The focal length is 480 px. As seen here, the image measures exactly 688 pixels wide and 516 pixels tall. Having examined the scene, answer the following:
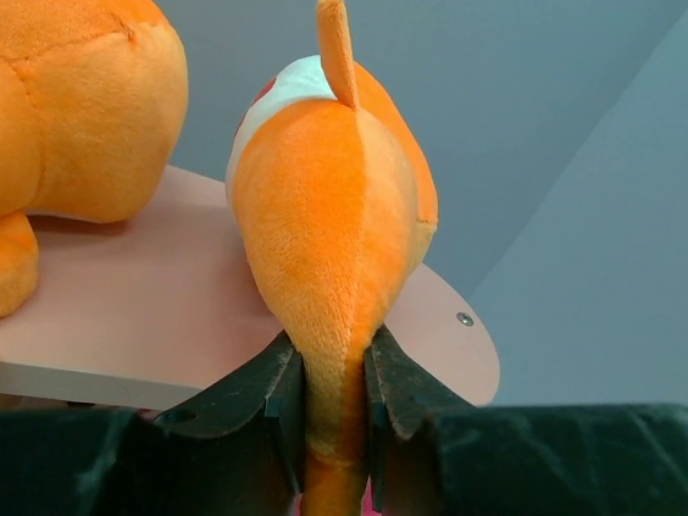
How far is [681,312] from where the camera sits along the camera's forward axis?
1.615 ft

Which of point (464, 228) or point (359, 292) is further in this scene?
point (464, 228)

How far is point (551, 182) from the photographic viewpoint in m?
0.623

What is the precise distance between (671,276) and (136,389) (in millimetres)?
545

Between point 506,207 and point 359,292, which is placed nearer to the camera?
point 359,292

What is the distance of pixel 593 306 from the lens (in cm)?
56.5

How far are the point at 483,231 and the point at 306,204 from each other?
0.546m

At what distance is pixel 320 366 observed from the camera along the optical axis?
0.110 metres

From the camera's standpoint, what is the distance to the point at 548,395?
59.5 centimetres

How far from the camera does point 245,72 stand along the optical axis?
40.9 centimetres

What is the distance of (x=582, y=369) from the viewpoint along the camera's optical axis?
56.6 centimetres

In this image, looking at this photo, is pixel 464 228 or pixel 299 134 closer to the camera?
pixel 299 134

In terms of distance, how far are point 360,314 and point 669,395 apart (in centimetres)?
52.7

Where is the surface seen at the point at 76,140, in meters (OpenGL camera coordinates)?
(-0.095, 0.041, -0.172)

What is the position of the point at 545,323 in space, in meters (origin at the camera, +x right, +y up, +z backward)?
(0.263, -0.086, -0.611)

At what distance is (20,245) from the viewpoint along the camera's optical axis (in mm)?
170

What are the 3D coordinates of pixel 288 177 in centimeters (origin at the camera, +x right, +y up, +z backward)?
(-1.5, 2.2, -13.3)

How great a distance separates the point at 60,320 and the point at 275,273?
0.099m

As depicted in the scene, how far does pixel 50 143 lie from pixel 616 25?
22.34 inches

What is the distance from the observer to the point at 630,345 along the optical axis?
0.528m

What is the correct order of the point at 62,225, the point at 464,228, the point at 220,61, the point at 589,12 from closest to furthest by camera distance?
the point at 62,225
the point at 220,61
the point at 589,12
the point at 464,228

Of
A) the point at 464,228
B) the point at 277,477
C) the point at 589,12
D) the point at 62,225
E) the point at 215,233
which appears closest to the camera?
the point at 277,477

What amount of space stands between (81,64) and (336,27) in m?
0.091
